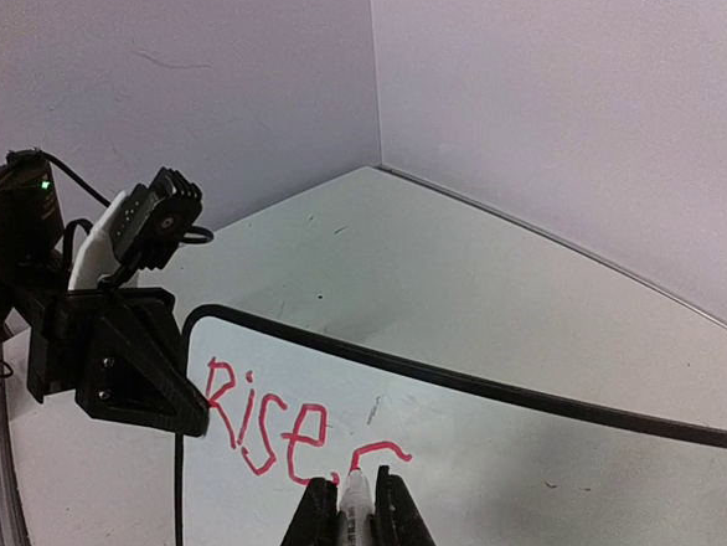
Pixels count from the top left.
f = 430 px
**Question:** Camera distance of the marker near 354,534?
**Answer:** 72 mm.

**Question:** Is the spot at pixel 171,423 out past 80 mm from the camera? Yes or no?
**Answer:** Yes.

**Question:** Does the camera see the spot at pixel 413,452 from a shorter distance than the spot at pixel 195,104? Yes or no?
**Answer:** Yes.

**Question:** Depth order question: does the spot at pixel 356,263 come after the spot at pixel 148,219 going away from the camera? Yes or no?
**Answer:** Yes.

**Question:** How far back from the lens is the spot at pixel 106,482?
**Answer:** 304 mm.

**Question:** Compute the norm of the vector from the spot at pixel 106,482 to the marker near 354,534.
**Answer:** 354 mm.

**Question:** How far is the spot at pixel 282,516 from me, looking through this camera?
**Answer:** 177 mm.

